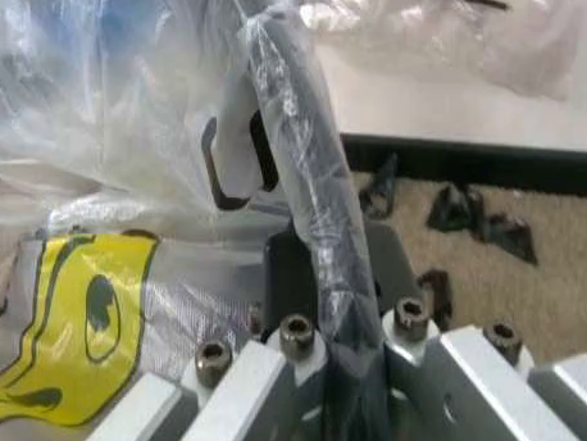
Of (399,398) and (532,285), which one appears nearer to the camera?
(399,398)

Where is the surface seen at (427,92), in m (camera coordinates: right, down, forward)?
(0.162, -0.116, 0.511)

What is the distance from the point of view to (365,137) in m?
0.586

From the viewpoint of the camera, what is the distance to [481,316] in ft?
1.536

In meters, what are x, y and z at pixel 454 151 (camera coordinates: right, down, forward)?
(0.205, -0.066, 0.541)

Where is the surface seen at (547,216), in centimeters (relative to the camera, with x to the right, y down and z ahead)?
(30.2, -0.4, 50.6)

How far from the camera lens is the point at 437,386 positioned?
0.081 meters

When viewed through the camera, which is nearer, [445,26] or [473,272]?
[445,26]

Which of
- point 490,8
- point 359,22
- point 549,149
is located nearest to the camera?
point 490,8

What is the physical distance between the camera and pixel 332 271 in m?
0.091

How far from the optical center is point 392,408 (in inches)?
3.62

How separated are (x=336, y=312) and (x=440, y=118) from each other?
1.582 ft

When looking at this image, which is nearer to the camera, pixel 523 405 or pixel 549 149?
pixel 523 405

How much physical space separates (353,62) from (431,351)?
0.475m

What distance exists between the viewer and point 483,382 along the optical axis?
0.232 feet

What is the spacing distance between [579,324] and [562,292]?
30 mm

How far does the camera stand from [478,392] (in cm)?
7.0

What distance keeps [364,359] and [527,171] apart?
50.7cm

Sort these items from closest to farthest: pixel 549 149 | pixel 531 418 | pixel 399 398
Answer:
pixel 531 418, pixel 399 398, pixel 549 149

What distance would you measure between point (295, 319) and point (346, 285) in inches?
0.48

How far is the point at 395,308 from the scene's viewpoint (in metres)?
0.093

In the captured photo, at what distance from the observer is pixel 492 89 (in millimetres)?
479

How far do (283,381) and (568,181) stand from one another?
0.536 metres
